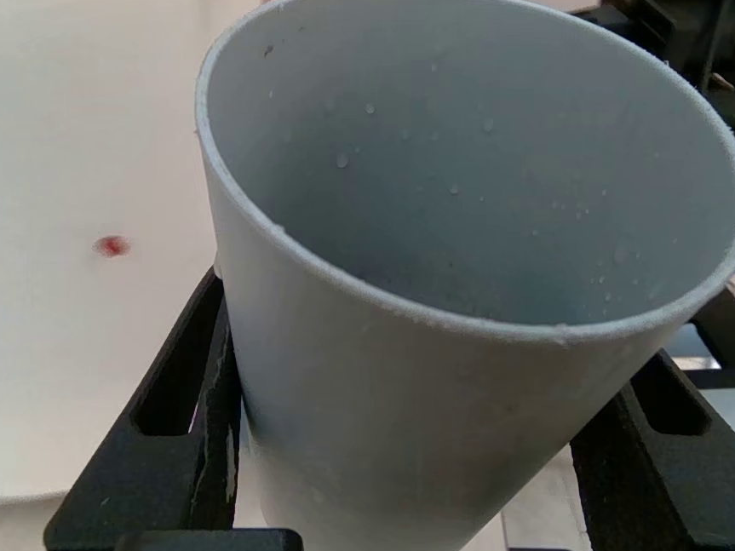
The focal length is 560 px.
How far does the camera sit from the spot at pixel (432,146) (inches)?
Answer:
approximately 4.8 inches
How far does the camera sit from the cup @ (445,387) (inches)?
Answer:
approximately 2.3 inches
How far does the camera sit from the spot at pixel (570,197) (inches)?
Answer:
approximately 4.2 inches
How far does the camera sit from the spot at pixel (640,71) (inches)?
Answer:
approximately 3.6 inches
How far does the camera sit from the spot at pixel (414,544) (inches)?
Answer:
approximately 3.9 inches
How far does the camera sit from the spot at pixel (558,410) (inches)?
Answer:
approximately 2.6 inches
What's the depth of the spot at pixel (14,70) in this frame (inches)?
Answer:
approximately 5.3 inches
